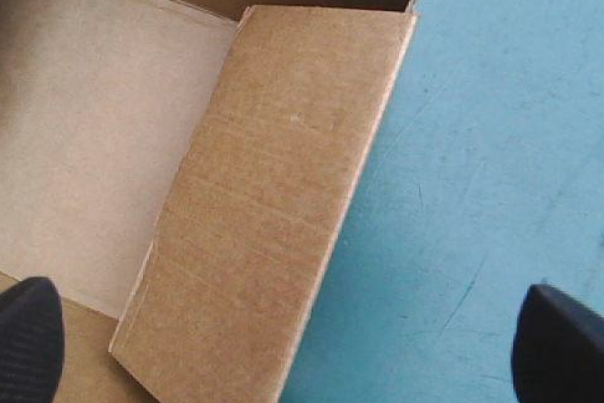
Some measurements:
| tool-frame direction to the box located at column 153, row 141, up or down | down |
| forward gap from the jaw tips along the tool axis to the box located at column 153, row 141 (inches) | 8.7 |
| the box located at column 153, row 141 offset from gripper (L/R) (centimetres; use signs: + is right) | -7.4 |
